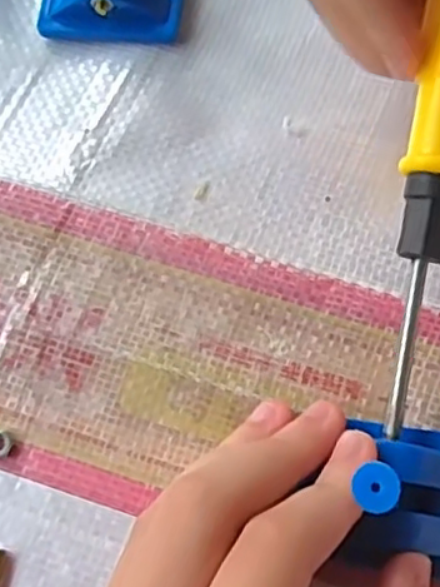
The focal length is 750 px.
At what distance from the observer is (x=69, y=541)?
19.6 cm

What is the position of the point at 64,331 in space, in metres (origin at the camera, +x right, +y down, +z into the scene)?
(-0.042, 0.010, 0.208)

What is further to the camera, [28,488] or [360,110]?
[360,110]

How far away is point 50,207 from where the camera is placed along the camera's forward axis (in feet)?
0.707

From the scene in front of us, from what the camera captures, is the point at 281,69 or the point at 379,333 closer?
the point at 379,333

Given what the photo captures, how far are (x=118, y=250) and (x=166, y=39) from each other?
0.225 ft

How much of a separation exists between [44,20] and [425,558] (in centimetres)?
18.5

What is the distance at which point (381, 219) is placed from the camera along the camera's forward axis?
214 mm

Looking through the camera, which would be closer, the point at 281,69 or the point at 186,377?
the point at 186,377

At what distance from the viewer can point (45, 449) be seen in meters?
0.203

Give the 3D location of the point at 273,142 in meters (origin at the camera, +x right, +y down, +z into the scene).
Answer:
(0.016, -0.045, 0.222)

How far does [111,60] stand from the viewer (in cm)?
23.0

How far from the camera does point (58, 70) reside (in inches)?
9.11

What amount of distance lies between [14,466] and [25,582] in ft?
0.092

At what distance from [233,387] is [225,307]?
0.022 m

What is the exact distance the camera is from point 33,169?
0.220 meters

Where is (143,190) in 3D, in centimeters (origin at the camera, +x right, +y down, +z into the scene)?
(-2.2, -3.0, 21.8)

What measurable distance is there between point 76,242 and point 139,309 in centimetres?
2.7

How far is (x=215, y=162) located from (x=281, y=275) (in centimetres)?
4.1

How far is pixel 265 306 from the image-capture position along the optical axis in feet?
0.683

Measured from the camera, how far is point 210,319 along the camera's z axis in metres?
0.209
